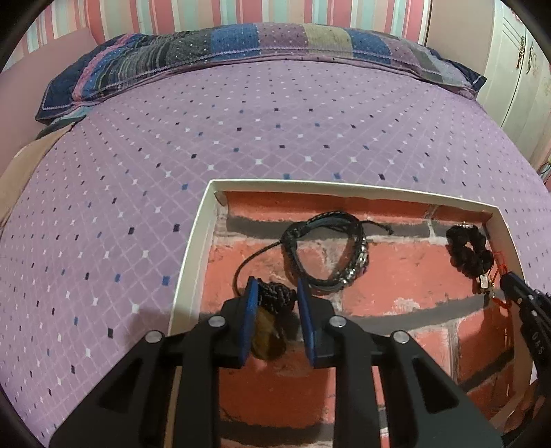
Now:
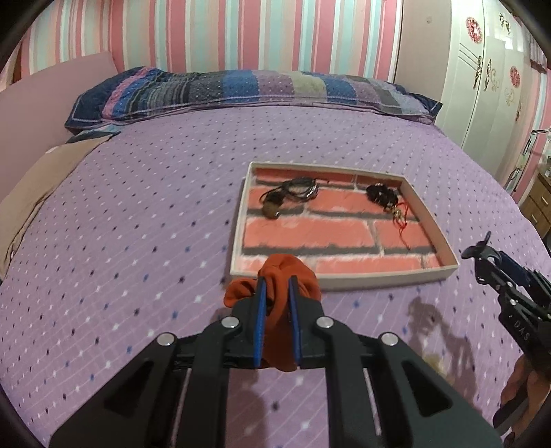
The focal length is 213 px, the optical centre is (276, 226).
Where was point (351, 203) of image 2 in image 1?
[426, 281]
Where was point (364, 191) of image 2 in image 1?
[444, 241]
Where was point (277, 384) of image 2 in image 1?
out of view
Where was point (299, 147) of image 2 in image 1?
[321, 126]
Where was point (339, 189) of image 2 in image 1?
[405, 239]
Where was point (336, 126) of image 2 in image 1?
[373, 91]
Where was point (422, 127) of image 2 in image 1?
[466, 102]
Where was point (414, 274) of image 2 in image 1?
out of view
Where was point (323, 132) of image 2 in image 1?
[356, 98]
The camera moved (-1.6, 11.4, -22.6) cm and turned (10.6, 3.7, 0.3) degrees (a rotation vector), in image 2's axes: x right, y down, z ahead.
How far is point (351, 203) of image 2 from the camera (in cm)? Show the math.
Same point in image 1: (426, 281)
Lens distortion: too large to triangulate
Depth ~ 36.7 cm
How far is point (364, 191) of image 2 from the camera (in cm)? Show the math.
Same point in image 1: (444, 241)
Lens distortion: too large to triangulate
Depth ~ 39.8 cm
